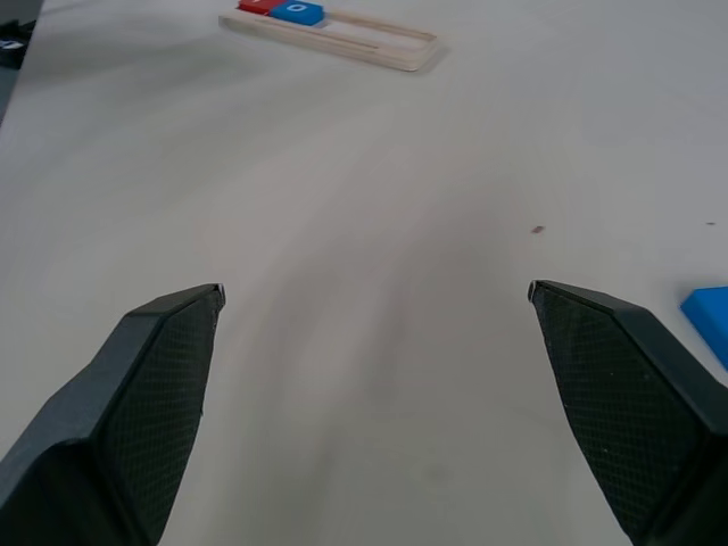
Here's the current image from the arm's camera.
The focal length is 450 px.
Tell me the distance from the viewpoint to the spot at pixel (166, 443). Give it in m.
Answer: 0.07 metres
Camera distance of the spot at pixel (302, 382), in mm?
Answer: 142 millimetres
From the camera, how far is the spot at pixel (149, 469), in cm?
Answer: 7 centimetres
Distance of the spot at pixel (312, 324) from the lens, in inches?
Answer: 6 inches
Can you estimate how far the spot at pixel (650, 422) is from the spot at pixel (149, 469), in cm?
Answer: 7 centimetres
